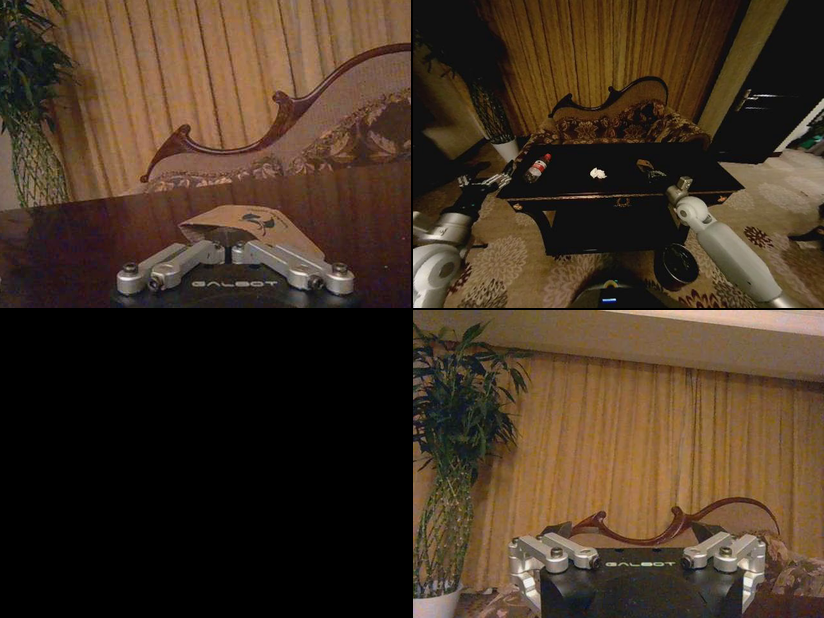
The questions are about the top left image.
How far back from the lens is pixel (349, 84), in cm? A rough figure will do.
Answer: 149 cm
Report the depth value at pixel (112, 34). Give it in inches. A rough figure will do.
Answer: 94 in
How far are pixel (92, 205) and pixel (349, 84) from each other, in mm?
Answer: 1351 mm
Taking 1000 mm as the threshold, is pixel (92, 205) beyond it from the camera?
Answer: No
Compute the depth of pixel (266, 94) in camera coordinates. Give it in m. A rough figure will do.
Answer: 2.15 m
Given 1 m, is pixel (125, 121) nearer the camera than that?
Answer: No
